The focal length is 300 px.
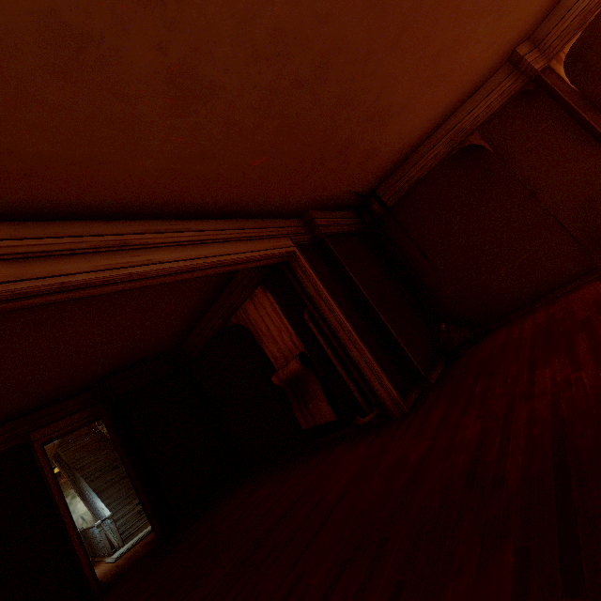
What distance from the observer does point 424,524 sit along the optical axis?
2158 millimetres

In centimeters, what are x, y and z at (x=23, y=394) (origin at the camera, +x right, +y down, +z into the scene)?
(-516, 176, 561)

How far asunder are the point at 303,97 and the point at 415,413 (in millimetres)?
4322

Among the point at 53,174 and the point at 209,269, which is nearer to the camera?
the point at 53,174

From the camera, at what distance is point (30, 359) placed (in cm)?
470

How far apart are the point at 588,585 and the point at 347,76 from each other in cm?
438

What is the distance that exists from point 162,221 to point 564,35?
6678 millimetres

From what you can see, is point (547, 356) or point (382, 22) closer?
point (382, 22)

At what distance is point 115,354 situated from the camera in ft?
21.1

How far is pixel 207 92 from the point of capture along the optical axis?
266 cm

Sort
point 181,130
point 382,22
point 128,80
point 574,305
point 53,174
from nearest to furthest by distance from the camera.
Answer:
point 128,80 < point 53,174 < point 181,130 < point 382,22 < point 574,305

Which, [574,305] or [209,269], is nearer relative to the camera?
[209,269]

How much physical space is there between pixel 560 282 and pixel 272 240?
203 inches

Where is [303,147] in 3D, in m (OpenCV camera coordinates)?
(0.04, -2.07, 4.08)

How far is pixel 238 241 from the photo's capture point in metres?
4.41

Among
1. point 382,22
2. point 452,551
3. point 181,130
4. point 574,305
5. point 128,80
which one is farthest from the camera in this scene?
point 574,305

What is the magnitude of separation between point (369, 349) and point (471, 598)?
3.59m

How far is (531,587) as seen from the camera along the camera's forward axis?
1.37 metres

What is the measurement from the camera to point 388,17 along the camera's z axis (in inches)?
120

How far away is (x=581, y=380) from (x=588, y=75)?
5092mm

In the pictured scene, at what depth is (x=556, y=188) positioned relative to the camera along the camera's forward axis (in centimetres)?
519

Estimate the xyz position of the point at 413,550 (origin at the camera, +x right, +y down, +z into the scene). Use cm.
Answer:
(75, 166, 200)

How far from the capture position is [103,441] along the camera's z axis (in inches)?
527
